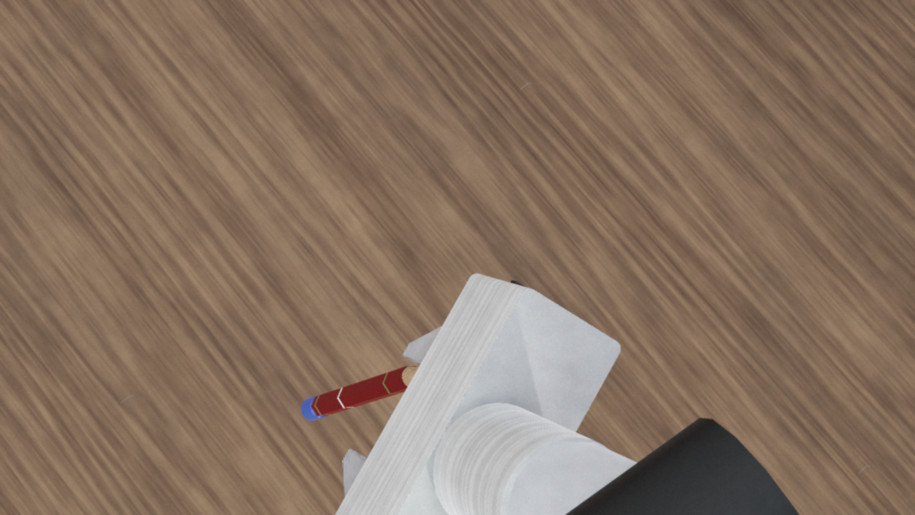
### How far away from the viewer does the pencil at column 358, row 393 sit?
~30.1 inches

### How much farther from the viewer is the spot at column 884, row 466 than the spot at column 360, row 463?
~14.8 inches

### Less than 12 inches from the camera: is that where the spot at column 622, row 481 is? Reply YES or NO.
NO

